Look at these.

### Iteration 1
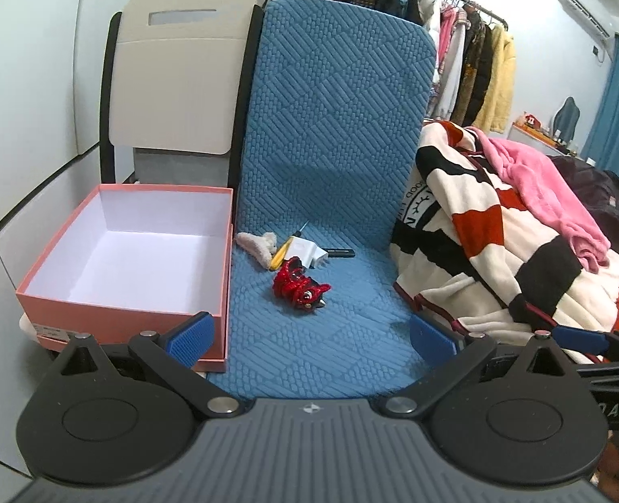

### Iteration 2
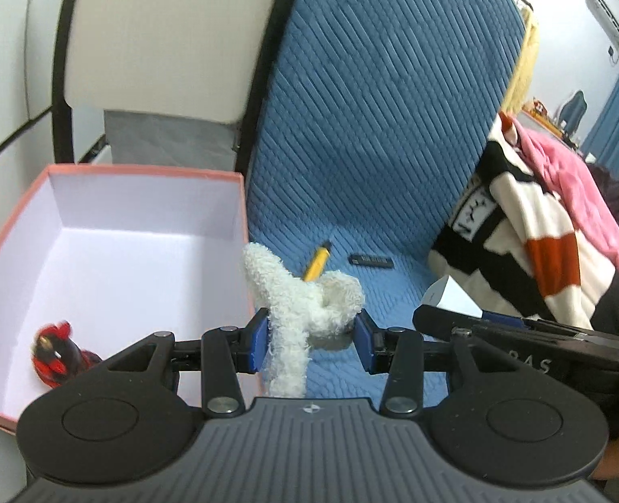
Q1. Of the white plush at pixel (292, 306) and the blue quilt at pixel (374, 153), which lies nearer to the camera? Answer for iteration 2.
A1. It's the white plush.

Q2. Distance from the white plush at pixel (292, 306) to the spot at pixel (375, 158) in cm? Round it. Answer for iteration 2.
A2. Approximately 34cm.

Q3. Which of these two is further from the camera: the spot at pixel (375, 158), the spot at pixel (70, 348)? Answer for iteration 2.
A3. I think the spot at pixel (375, 158).

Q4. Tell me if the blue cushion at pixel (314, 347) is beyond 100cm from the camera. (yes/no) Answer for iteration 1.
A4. no

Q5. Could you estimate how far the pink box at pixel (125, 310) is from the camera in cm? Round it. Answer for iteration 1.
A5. 30cm, roughly.

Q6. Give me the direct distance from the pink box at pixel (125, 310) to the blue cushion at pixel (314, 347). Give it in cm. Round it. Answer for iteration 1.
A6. About 29cm, straight-line.

